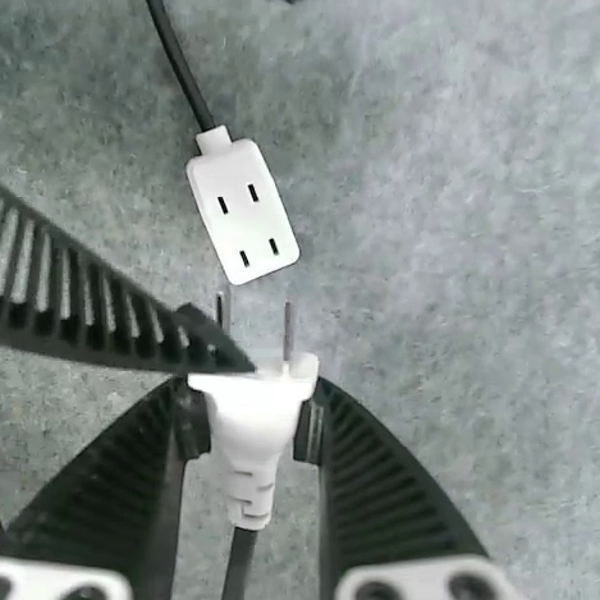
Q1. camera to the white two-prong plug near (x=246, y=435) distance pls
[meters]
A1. 0.114 m from the camera.

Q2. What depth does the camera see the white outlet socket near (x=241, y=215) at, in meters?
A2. Close to 0.214 m.

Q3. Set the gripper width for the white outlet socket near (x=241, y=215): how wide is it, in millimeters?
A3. 30 mm or so.

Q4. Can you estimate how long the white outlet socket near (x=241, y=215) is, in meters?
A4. It's 0.057 m long.

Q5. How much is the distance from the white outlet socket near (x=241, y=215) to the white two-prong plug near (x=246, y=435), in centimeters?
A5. Roughly 11.6 cm.

